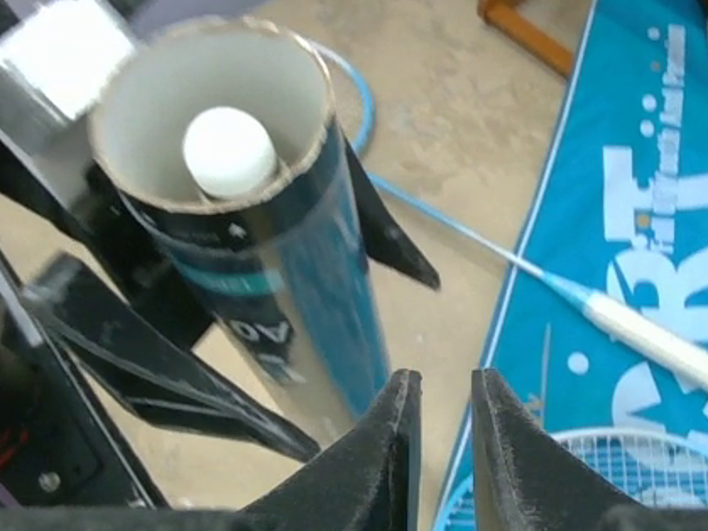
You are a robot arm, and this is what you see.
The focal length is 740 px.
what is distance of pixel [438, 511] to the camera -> 51.0 cm.
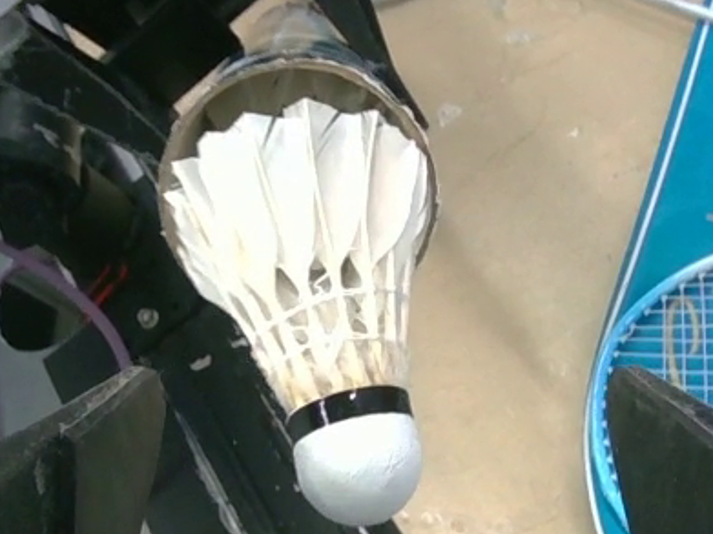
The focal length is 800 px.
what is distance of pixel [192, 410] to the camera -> 49.1 cm.
